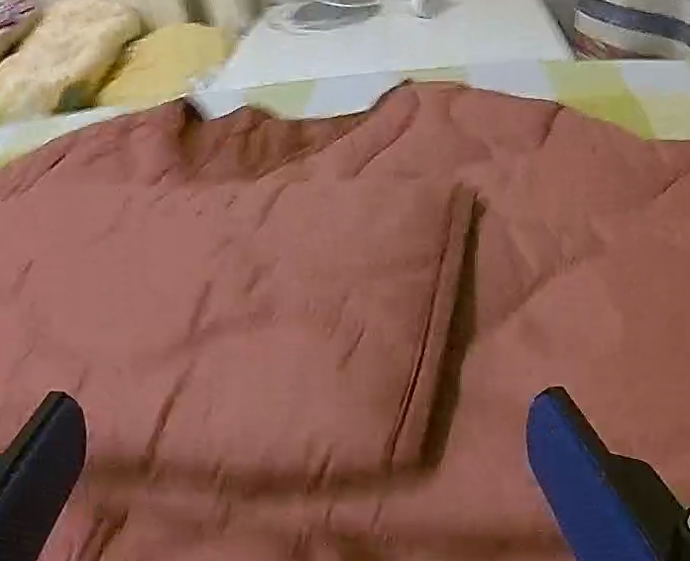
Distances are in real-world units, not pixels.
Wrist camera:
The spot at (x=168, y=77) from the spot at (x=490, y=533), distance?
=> 93.2 cm
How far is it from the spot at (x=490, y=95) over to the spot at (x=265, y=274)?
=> 20.9 cm
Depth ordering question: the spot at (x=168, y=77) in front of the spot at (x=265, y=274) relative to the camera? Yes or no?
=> No
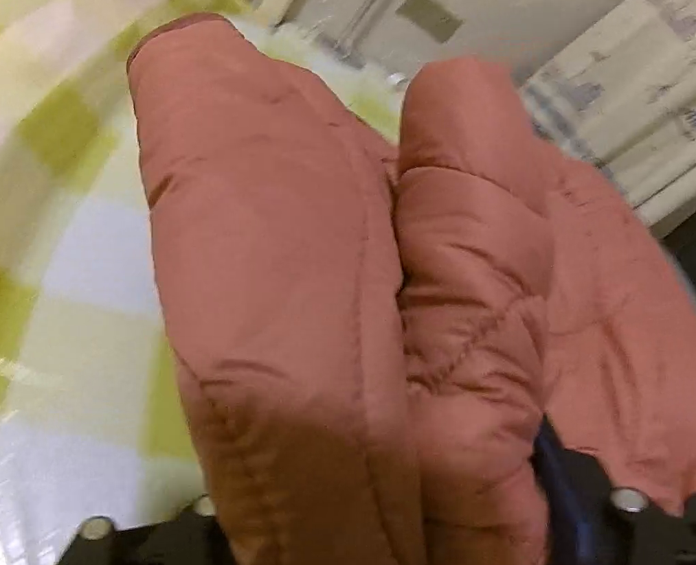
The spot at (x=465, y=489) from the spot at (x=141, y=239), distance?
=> 18.3 cm
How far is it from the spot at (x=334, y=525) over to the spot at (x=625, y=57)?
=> 118.2 cm
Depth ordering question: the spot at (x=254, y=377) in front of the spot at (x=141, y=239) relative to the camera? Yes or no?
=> Yes
